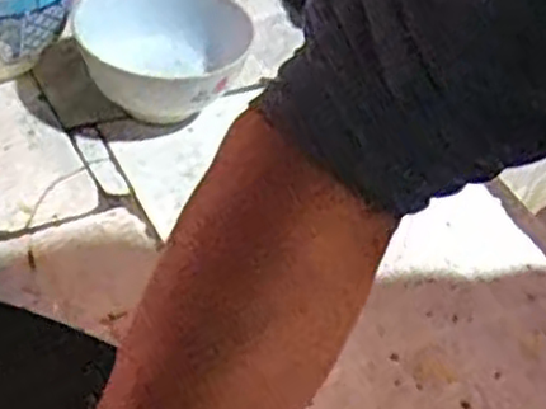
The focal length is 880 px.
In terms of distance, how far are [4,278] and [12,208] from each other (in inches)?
2.29

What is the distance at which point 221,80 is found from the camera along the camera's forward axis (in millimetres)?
586

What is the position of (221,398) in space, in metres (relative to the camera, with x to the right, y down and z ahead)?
(-0.017, 0.066, 0.297)

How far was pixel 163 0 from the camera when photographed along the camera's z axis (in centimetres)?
65.2

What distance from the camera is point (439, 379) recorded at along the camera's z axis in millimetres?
501

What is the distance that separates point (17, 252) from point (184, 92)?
5.89 inches

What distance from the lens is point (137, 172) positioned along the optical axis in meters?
0.59

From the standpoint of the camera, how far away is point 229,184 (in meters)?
0.34

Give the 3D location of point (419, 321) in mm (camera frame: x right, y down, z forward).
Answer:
(87, 70, 529)

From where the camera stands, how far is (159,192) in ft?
1.90

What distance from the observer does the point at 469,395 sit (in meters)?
0.49

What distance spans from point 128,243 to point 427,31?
28.2cm

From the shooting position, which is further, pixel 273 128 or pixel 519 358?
pixel 519 358

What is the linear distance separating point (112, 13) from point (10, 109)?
9.9cm

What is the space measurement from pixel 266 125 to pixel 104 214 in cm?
23.0

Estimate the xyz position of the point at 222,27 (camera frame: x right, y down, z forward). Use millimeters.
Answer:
(-35, -121, 618)

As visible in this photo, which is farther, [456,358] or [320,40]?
[456,358]

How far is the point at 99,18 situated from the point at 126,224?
0.16 metres

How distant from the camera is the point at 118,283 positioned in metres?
0.52

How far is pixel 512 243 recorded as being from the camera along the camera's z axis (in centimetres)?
57.9
